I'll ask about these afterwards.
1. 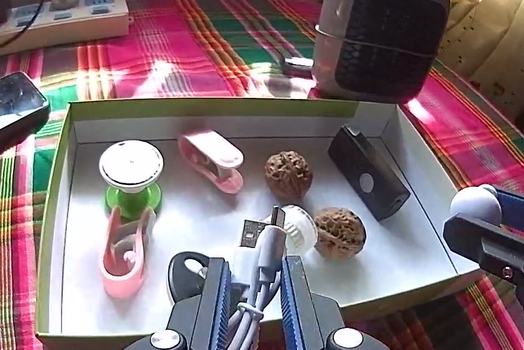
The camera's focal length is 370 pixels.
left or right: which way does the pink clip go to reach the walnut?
right
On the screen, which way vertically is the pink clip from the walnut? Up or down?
up
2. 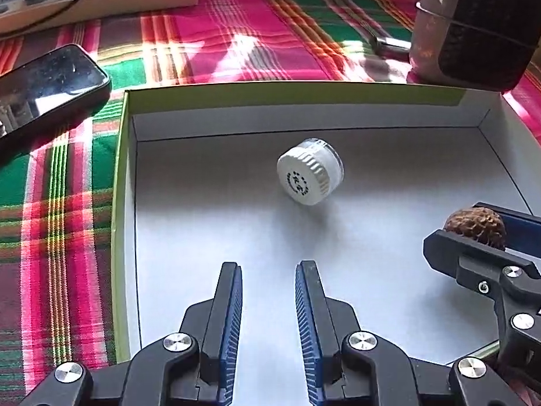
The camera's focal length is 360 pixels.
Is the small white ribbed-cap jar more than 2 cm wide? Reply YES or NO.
YES
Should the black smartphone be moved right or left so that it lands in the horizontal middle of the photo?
right
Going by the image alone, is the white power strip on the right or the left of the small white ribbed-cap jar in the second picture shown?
left
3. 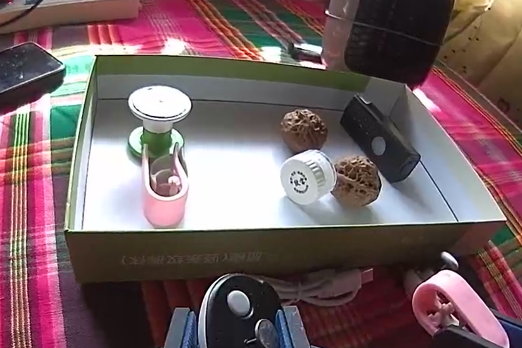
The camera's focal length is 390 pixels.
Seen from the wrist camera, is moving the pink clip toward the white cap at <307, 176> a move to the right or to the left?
right
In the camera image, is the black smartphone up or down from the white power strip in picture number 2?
down
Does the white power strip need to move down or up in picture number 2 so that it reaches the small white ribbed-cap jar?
down
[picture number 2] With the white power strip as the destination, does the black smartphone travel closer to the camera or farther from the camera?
farther
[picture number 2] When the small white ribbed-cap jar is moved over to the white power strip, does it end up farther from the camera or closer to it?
farther
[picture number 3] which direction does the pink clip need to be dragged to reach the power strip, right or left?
left
